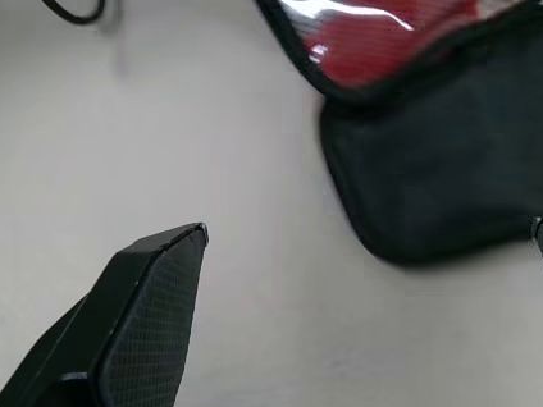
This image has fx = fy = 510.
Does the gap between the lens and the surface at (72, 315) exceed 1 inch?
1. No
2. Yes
2. Yes
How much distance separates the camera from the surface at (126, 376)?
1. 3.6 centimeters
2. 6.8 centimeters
2. 6.8 centimeters
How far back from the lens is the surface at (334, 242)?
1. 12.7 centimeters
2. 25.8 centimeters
2. 25.8 centimeters
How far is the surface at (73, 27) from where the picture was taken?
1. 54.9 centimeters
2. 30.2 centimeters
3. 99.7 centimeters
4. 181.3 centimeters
2. 30.2 centimeters
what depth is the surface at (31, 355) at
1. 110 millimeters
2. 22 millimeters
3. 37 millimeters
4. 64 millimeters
4. 64 millimeters
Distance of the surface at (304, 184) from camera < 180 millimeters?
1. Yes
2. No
2. No
